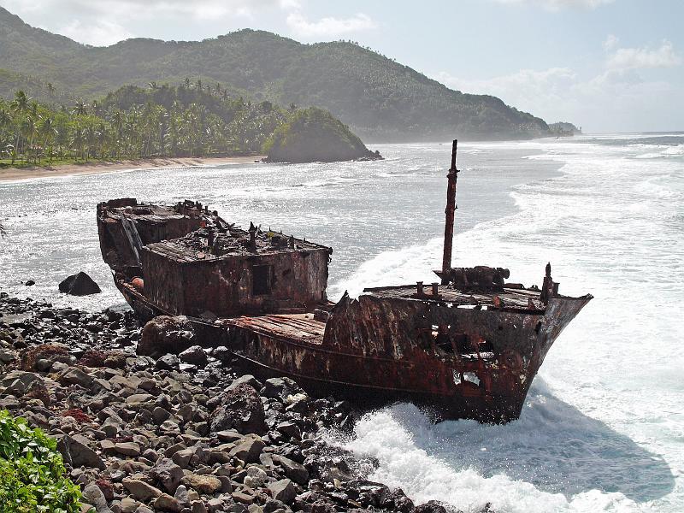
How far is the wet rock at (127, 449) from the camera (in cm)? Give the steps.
Opposite edges: (114, 449), (140, 449)
Physical size ≈ 39.5 cm
Apparent size = 140 − 114 = 26 px
Focal length ≈ 670 px
Distance from the camera = focal length × physical size / apparent size = 670 × 39.5 / 26 = 1017.9 cm
